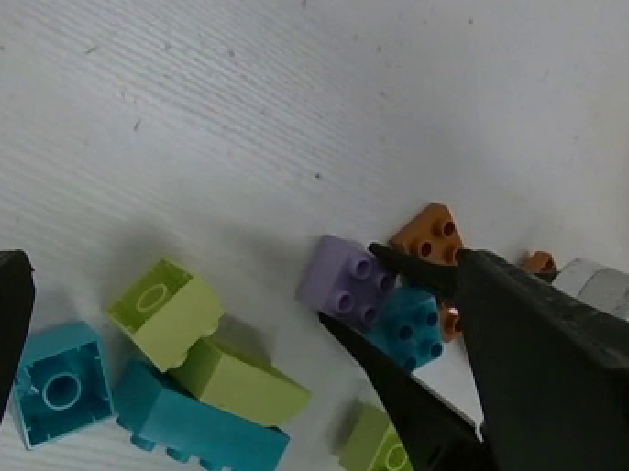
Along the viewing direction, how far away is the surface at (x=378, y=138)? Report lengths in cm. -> The surface at (x=378, y=138) sits about 32.4 cm away.
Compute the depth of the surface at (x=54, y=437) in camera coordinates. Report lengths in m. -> I'd say 0.240 m.
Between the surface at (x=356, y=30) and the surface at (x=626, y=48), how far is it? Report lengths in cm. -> 19.5 cm or so.
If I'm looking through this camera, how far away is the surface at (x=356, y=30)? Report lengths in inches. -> That's 12.0 in.
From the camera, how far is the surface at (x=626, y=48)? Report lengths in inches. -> It's roughly 16.3 in from the lens.
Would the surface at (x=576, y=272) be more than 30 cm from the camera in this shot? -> no
